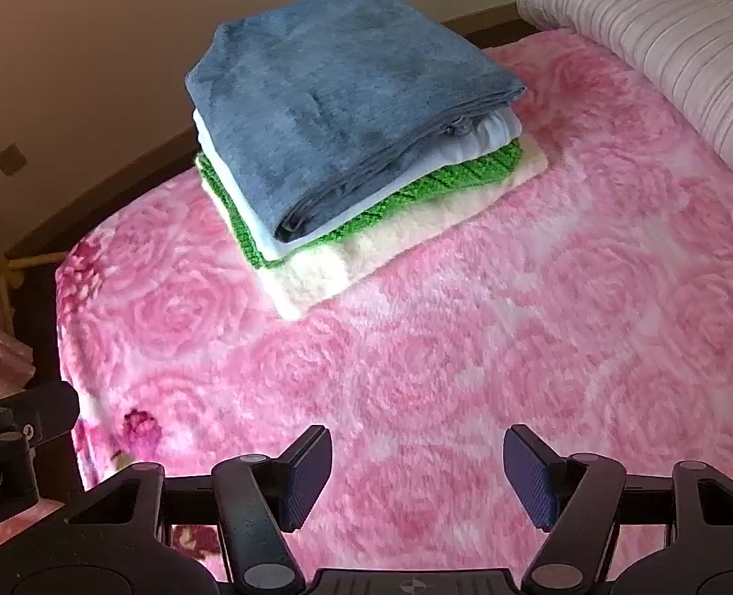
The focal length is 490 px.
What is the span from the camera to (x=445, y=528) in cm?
38.0

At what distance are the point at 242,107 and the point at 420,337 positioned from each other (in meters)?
0.274

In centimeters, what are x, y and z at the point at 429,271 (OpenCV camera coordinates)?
(6.3, -2.6, 50.0)

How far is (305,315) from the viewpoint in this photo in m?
0.492

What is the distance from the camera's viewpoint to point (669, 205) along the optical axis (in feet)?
1.623

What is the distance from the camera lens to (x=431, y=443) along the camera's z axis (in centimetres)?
41.9

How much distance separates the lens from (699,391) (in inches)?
15.64

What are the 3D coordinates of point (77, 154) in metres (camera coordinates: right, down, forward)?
(-0.866, -0.428, 1.245)

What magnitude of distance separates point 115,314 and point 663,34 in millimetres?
771

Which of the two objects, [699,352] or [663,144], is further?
[663,144]

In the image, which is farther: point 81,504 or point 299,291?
point 299,291

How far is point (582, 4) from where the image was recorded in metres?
0.588

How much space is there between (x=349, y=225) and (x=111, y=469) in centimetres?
34.4

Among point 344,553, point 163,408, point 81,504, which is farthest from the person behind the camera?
point 163,408

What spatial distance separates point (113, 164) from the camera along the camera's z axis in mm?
1345

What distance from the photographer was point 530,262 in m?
0.490

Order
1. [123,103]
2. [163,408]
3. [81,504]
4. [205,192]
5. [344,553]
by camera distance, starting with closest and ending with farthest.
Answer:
1. [81,504]
2. [344,553]
3. [163,408]
4. [205,192]
5. [123,103]

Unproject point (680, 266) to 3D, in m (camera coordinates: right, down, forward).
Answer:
(0.338, -0.037, 0.459)

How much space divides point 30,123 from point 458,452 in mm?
1373

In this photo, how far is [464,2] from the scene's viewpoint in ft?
4.632

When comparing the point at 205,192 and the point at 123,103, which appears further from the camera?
the point at 123,103

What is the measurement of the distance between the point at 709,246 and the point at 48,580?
1.993 feet

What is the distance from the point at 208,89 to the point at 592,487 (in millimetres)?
477
